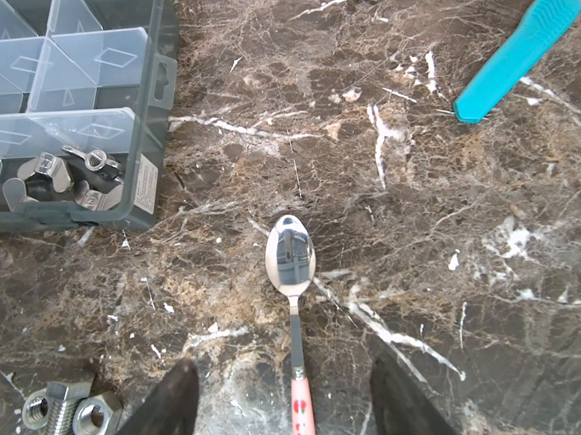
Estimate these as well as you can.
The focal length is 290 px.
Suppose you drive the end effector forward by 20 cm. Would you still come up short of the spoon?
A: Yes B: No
B
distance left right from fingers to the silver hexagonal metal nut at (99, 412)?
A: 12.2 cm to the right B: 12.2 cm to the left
B
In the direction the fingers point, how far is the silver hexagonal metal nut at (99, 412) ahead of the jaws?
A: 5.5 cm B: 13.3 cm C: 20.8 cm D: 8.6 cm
A
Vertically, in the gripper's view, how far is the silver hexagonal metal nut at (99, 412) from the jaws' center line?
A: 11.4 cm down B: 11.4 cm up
A
